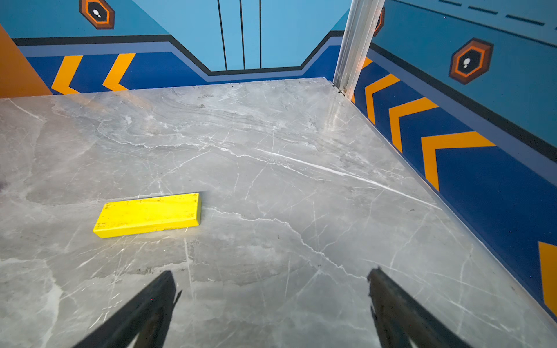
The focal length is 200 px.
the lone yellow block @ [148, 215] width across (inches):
1.3
